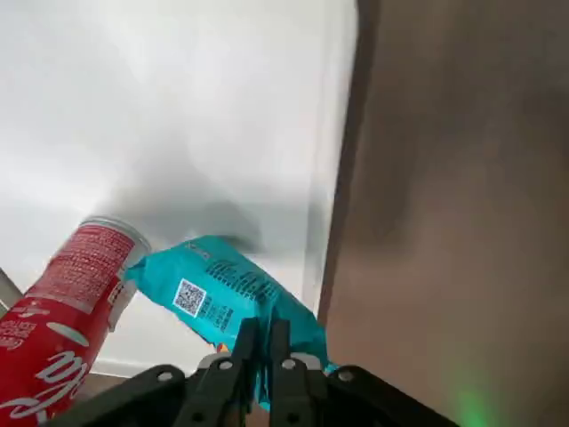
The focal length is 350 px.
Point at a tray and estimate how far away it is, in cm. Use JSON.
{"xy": [179, 97], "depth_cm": 16.5}
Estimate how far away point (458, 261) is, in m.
0.218
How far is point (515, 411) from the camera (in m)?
0.352
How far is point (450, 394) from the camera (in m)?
0.345
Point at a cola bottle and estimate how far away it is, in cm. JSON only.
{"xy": [61, 303], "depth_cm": 17.8}
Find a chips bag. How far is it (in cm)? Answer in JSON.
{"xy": [227, 288], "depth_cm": 15.9}
